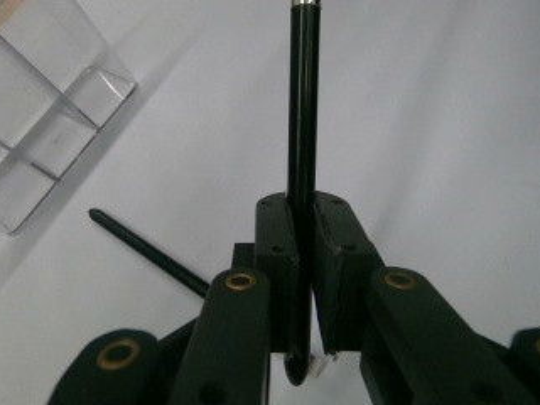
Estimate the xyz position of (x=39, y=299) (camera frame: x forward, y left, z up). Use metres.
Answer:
(0.194, 0.125, -0.053)

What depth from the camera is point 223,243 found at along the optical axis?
18.3 cm

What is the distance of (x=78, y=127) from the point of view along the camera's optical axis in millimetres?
222

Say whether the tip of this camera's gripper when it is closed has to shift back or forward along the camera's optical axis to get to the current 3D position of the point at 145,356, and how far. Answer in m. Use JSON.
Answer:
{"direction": "back", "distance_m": 0.059}

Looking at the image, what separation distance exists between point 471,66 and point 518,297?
119mm

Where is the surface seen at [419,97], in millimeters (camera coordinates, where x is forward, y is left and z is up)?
(193, -78, 55)

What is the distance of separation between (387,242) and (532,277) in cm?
5.6

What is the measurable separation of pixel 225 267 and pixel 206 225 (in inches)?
1.03

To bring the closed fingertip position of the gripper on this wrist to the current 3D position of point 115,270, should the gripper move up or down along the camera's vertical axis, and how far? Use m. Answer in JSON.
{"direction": "down", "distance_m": 0.029}

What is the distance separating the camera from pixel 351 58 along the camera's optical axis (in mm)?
215

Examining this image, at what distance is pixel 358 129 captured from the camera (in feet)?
0.634

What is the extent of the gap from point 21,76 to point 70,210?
0.077 meters

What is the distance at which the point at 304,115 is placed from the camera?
0.085 meters

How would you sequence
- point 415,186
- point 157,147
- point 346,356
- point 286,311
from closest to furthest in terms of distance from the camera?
point 286,311
point 346,356
point 415,186
point 157,147

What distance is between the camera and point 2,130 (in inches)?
7.32

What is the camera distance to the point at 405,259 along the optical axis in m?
0.160

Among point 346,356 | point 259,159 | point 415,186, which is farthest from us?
point 259,159

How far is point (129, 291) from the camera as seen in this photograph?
0.184 m

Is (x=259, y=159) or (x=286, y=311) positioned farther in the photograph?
(x=259, y=159)

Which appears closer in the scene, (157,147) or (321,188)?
(321,188)

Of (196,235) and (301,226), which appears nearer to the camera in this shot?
(301,226)

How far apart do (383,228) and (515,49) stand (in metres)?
0.120

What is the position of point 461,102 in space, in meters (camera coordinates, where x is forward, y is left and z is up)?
(0.185, -0.096, 0.051)

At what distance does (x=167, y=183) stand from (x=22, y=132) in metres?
0.082

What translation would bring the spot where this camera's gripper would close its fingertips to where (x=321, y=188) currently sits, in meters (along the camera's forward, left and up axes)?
(0.070, -0.018, 0.015)

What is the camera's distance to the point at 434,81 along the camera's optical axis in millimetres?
194

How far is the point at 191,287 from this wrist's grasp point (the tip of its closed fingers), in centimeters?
8.1
